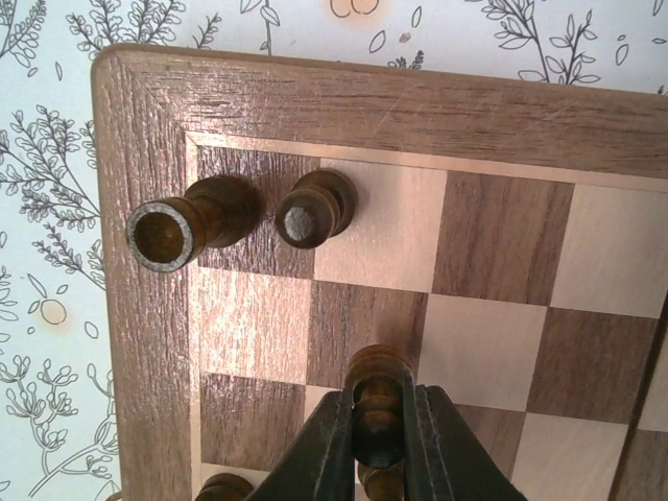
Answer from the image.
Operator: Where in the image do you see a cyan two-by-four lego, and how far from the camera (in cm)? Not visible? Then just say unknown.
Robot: unknown
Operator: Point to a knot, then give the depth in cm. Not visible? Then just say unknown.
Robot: unknown
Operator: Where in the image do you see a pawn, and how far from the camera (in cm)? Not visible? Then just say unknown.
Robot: (313, 208), 8 centimetres
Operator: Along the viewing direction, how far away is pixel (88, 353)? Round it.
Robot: 16 centimetres.
